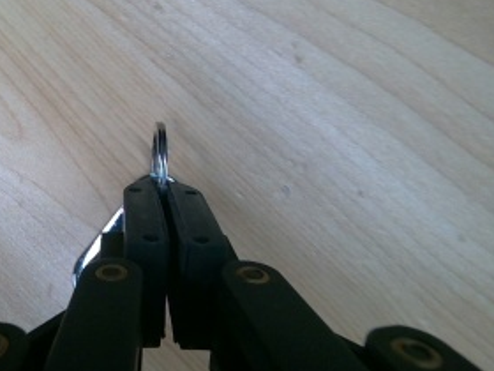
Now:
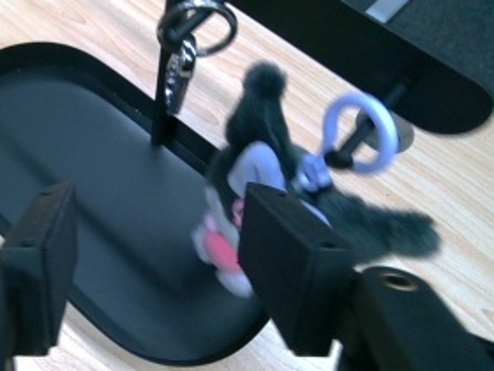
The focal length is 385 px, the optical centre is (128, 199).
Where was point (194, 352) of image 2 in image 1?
out of view
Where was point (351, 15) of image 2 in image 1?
moved
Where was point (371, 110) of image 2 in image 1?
moved
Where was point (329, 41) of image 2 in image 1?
moved
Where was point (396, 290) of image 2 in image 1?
on the gripper
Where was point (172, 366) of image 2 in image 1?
out of view
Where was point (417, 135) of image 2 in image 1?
out of view
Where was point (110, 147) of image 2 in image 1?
out of view
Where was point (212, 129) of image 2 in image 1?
out of view
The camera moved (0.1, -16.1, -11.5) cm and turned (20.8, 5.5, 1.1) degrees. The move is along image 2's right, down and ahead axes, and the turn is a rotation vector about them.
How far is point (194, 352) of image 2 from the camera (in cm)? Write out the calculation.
Same point in image 1: out of view, so can't triangulate
Depth ≈ 26.7 cm
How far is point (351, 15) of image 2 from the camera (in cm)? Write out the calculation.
Same point in image 1: it moved, so can't triangulate
Depth ≈ 12.1 cm
